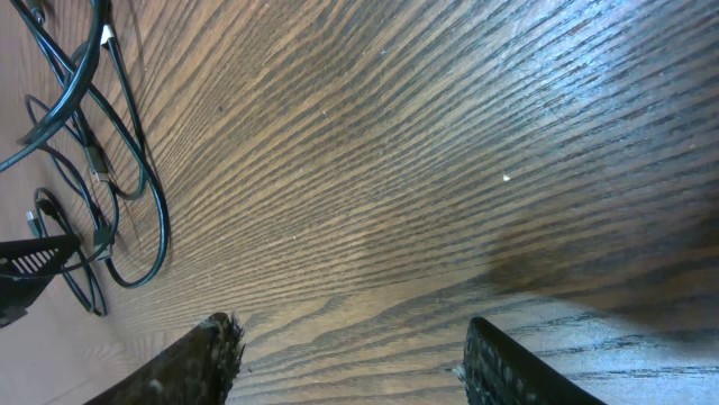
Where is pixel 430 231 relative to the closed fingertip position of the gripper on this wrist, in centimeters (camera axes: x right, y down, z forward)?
(2.4, -2.5, 2.1)

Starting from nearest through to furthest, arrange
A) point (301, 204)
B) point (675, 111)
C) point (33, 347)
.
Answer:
point (675, 111) < point (301, 204) < point (33, 347)

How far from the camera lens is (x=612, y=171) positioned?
0.266ft

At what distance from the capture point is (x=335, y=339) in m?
0.167

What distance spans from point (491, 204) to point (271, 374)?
0.181 metres

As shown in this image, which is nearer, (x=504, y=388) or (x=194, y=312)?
(x=504, y=388)

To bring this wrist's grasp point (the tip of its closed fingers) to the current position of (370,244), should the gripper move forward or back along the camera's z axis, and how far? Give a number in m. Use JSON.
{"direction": "forward", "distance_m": 0.039}

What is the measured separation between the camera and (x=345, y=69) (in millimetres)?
116

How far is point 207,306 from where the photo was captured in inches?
9.68

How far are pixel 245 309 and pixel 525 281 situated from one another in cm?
16.3

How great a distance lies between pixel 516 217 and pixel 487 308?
0.106 feet

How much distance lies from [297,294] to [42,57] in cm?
30.1

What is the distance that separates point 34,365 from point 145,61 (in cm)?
100.8

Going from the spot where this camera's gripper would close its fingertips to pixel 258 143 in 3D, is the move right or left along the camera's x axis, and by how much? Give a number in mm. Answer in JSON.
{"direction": "left", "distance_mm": 41}

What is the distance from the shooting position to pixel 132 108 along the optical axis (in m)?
0.216

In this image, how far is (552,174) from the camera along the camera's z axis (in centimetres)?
8.9

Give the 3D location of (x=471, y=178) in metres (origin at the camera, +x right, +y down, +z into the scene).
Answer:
(0.032, -0.006, 0.102)

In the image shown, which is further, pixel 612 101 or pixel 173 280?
pixel 173 280

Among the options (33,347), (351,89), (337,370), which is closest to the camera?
(351,89)

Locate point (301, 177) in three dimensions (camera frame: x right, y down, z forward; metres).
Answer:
(-0.022, -0.009, 0.145)

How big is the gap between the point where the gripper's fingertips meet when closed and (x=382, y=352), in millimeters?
62

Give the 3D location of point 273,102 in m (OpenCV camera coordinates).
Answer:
(-0.032, -0.038, 0.141)

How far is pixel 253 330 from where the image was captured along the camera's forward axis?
215 mm

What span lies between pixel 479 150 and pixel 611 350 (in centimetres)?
6.2

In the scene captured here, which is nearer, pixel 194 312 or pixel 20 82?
pixel 194 312

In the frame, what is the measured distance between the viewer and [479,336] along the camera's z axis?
0.085 metres

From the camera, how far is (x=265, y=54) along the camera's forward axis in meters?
0.136
